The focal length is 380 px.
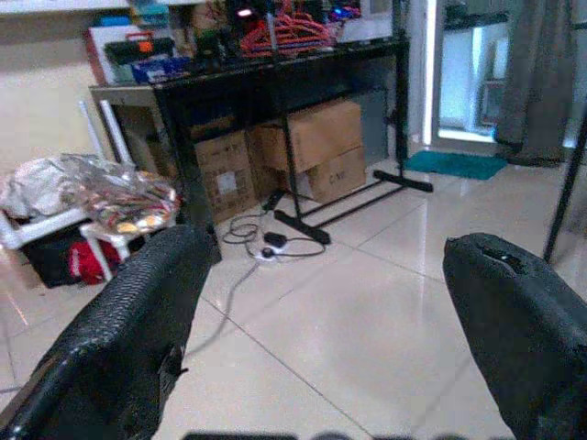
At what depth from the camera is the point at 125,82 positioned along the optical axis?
147.9cm

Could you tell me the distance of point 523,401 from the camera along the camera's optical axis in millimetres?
70

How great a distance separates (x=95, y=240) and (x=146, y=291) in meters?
1.45

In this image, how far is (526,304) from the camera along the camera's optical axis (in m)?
0.07

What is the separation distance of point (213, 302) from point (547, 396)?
1.25 m

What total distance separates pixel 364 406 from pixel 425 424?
0.13 m

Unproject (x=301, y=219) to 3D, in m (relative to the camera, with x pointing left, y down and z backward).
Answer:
(-0.007, 0.005, -1.583)

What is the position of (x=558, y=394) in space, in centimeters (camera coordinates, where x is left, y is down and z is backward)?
(-4.2, 2.9, -6.2)

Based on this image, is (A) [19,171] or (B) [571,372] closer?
(B) [571,372]

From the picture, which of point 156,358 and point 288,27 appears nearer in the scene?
point 156,358

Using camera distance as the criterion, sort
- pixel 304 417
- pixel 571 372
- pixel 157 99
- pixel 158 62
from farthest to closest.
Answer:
pixel 158 62, pixel 157 99, pixel 304 417, pixel 571 372

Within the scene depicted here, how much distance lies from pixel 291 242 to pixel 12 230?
3.269 ft

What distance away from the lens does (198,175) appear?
1.33m

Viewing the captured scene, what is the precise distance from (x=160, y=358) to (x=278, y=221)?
1.62 metres

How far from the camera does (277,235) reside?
4.680ft

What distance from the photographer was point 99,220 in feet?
3.98

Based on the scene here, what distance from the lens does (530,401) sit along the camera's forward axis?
6.8 centimetres

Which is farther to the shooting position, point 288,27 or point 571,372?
point 288,27

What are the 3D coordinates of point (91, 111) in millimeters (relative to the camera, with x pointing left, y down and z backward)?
(917, -470, -1643)

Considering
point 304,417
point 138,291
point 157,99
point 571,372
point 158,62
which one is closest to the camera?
point 138,291

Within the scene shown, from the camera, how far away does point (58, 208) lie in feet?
4.61

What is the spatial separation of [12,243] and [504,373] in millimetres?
1607

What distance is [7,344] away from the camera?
3.903 feet
